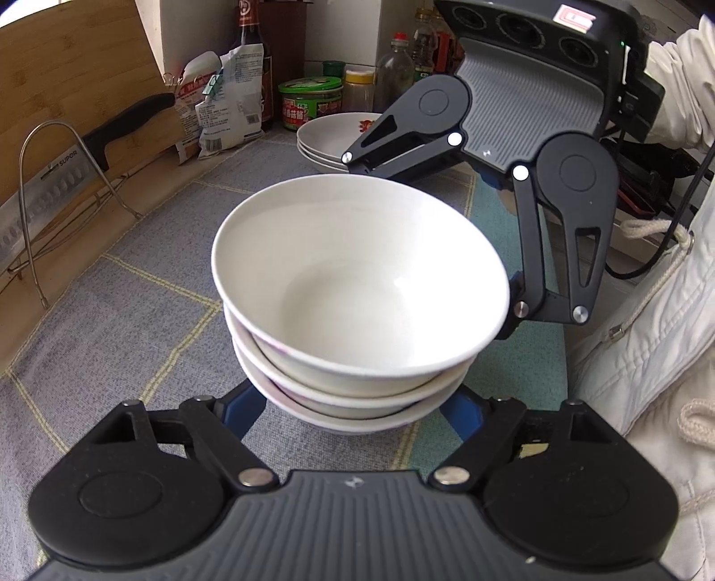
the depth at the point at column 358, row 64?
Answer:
49.3 centimetres
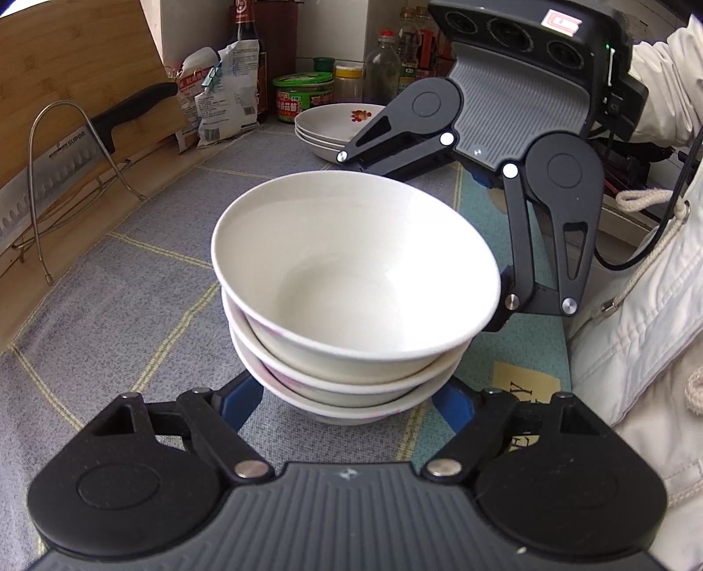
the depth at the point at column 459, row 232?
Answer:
13.3 centimetres
